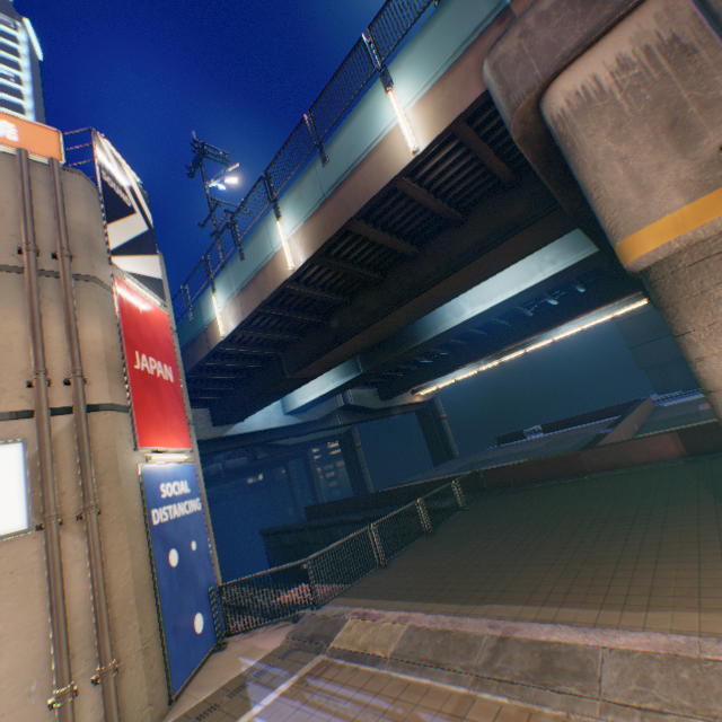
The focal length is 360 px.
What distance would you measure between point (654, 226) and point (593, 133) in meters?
1.69

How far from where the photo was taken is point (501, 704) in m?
4.42

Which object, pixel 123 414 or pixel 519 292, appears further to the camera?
pixel 519 292

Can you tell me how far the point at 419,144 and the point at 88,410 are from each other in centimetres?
901

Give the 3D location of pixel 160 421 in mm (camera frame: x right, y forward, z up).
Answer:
(-5014, 9039, -1511)

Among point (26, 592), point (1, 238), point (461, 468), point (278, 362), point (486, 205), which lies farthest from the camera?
point (461, 468)

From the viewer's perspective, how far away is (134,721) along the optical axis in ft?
19.6

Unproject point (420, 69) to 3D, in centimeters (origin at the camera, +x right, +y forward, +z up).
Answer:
(134, 814, 658)

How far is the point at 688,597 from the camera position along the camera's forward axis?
16.5 feet

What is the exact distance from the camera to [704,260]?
4586mm

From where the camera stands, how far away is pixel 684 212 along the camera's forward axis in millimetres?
4664

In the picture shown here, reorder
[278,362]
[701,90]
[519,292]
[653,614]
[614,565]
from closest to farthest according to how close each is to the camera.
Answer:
[701,90] < [653,614] < [614,565] < [519,292] < [278,362]

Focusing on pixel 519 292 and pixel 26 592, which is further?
pixel 519 292

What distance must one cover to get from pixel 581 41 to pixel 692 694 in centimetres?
827

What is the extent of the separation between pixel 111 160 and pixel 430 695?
14340mm

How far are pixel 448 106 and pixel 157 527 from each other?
10915 mm

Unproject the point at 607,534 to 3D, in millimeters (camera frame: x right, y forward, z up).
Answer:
(5390, 7895, -3787)

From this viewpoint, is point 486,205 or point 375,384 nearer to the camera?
point 486,205

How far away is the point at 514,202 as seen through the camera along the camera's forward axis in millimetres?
10172

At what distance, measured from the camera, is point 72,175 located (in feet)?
28.6

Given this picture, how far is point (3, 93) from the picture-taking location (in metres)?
35.6

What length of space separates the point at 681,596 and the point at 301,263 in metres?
10.9

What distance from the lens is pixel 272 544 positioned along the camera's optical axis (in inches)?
1083
